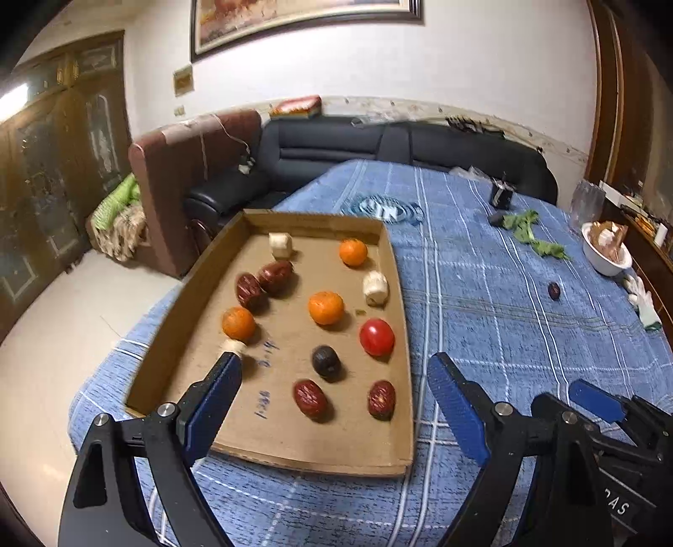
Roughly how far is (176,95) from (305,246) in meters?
2.67

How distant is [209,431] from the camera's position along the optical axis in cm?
7.0

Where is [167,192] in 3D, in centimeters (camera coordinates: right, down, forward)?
(-92.5, -50.3, 114.7)

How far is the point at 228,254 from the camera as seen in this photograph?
311 mm

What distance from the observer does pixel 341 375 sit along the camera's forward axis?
0.669 ft

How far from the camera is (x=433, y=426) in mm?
170

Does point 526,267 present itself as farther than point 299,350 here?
Yes

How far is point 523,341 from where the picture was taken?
22.8 cm

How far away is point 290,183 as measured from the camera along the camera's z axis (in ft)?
4.81

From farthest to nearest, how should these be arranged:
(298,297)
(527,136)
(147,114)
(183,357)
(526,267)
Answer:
1. (147,114)
2. (527,136)
3. (526,267)
4. (298,297)
5. (183,357)

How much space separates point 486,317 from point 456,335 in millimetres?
53

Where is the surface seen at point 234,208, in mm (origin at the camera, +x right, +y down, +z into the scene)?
(-546, -404, 1289)

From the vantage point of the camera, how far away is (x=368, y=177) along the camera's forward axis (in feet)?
1.94

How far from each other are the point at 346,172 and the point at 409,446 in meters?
0.62

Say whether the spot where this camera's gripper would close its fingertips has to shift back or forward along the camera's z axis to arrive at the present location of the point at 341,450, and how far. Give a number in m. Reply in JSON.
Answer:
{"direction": "forward", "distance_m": 0.025}

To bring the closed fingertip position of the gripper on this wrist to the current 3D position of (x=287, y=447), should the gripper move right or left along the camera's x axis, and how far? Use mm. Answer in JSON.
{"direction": "left", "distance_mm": 33}

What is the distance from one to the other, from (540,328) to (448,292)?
0.436ft

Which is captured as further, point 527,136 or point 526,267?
point 527,136

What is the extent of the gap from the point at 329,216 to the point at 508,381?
0.968 ft

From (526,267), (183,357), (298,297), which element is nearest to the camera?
(183,357)

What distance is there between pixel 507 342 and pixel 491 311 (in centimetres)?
4.7

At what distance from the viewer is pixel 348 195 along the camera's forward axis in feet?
1.66

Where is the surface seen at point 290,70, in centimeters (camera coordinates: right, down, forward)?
(-31.3, -147.6, 132.3)

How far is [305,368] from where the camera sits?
20.6 centimetres

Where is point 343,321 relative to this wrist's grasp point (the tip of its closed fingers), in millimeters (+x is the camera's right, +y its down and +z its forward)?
(8, 2, 118)

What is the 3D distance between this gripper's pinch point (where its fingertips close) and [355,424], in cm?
8.3

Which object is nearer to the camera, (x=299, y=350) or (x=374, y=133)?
(x=299, y=350)
